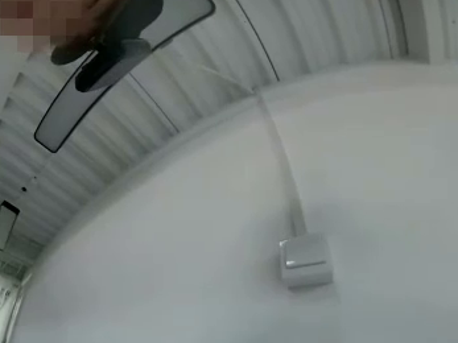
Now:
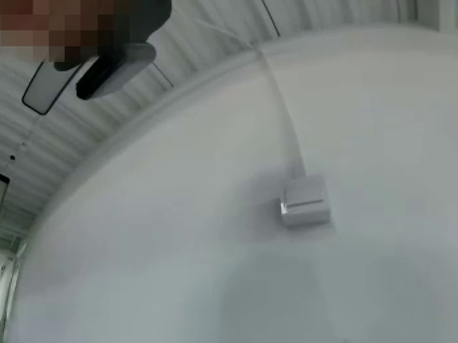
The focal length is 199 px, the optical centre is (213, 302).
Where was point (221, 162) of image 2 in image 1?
[221, 213]
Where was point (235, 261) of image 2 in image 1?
[234, 321]
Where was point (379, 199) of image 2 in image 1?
[385, 254]
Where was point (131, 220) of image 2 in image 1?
[132, 267]
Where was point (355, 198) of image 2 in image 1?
[360, 254]
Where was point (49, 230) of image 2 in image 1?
[55, 264]
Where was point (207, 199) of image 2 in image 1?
[207, 252]
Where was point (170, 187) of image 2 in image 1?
[172, 236]
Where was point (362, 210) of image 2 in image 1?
[367, 267]
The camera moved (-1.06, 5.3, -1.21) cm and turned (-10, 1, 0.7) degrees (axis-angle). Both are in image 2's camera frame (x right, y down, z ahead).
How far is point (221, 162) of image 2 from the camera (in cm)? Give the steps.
In image 1: (221, 213)
Lens distortion: too large to triangulate
Depth by eye ≈ 48.2 cm
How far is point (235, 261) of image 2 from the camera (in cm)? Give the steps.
In image 1: (234, 321)
Lens distortion: small
Corrected for the turn = (234, 321) rotated by (10, -1, -0.7) degrees = (230, 286)
Disparity in y = 286 - 261 = 25 px
Pixels from centre = 286 - 302 = -16 px
Depth = (focal length × move down - pixels from centre × move ahead) / disparity = (199 × 5.3 - (-16) × (-1.21)) / 25 = (1054.7 - 19.36) / 25 = 1035.34 / 25 = 41.4 cm
